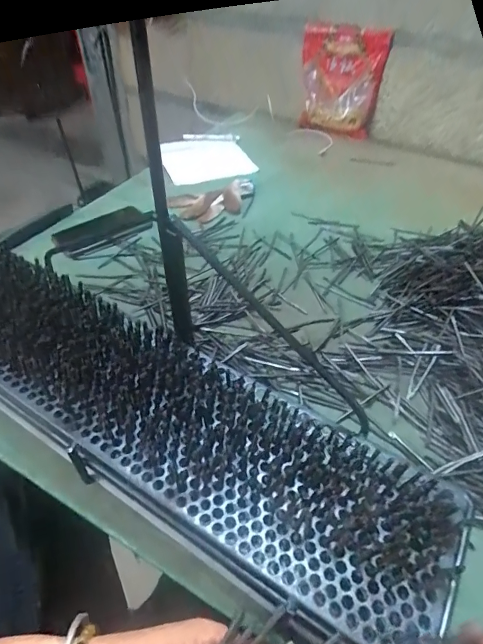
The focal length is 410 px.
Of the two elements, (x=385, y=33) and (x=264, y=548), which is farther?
(x=385, y=33)

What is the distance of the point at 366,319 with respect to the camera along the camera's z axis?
0.588 meters

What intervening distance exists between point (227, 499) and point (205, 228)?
1.797ft

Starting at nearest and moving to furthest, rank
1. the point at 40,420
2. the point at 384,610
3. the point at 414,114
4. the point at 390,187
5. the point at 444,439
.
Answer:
the point at 384,610 < the point at 40,420 < the point at 444,439 < the point at 390,187 < the point at 414,114

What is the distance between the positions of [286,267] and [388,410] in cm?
29.4

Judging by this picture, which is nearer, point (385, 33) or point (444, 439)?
point (444, 439)

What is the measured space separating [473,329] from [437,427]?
0.543 ft

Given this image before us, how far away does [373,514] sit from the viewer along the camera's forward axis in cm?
31.2

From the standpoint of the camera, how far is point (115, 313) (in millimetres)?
429

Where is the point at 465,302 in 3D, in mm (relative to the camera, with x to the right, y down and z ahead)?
(314, -27, 571)

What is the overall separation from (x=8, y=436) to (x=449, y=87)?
1.120 metres

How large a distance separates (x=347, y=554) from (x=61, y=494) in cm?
27.8

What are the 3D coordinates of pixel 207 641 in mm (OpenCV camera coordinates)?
(-20, 186, 236)

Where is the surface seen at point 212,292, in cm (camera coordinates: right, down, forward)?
(-4.5, -4.6, 62.1)

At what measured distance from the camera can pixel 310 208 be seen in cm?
92.9

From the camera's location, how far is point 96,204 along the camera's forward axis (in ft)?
2.650

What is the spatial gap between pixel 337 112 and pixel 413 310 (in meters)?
0.687

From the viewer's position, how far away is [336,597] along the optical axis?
275mm

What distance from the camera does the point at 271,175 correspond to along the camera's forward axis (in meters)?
0.940

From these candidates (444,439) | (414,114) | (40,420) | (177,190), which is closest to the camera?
(40,420)

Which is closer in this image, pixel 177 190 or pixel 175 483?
pixel 175 483

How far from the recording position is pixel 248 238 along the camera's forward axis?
730 mm

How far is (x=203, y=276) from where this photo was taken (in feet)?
2.100
